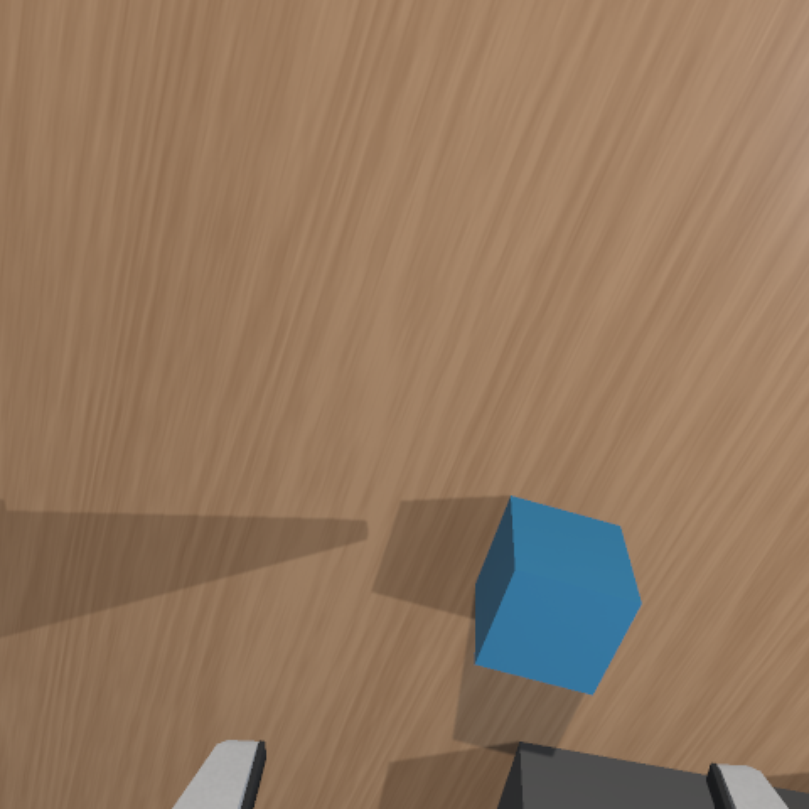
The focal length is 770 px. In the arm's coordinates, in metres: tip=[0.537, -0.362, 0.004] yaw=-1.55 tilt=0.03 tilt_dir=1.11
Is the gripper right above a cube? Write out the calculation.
Cube: at (553, 597)
Where the gripper would land: (484, 501)
Gap right in the picture ≈ 0.015 m
Gap up in the picture ≈ -0.004 m
Picture right, in the arm's axes = (cos(yaw), sin(yaw)) = (cos(-1.55), sin(-1.55)) = (0.021, -1.000)
Picture up, in the arm's axes = (-sin(yaw), cos(yaw)) = (1.000, 0.021)
Move = gap right · picture right + gap up · picture up = 0.015 · (0.021, -1.000) + (-0.004) · (1.000, 0.021) = (-0.004, -0.015) m
Target = tip + move = (0.537, -0.362) + (-0.004, -0.015) = (0.533, -0.377) m
Length of the move = √((-0.004)² + (-0.015)²) = 0.016 m
Lined up (within 0.02 m)? 0.016 < 0.02, so yes
